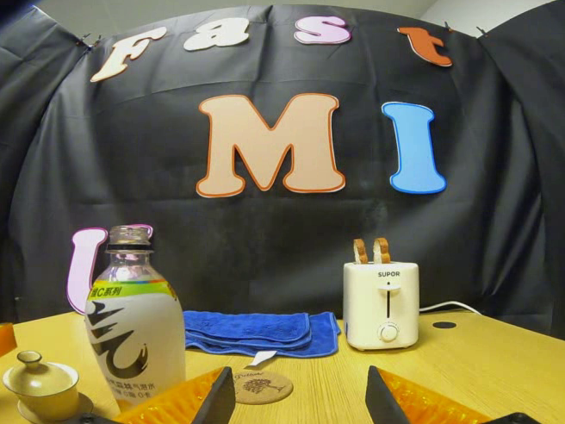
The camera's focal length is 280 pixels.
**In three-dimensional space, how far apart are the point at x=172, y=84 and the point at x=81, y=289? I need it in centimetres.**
About 79.0 cm

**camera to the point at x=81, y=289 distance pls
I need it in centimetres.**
About 66.6 cm

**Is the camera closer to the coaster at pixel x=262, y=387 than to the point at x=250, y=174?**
Yep

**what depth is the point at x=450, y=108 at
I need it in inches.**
About 28.4 in

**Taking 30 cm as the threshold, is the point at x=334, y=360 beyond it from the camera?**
Yep

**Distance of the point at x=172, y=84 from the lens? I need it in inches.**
About 30.8 in

